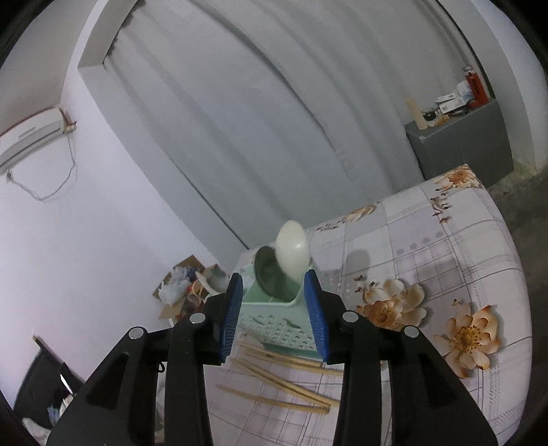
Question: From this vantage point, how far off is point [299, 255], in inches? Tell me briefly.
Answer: The distance between the lens and point [299, 255] is 7.6 in.

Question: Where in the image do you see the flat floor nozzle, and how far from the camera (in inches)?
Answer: I can't see the flat floor nozzle here.

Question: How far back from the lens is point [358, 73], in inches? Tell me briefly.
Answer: Point [358, 73] lies at roughly 30.5 in from the camera.

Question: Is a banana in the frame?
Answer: No

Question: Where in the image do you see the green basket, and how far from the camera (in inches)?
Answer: [277, 326], 8.6 in

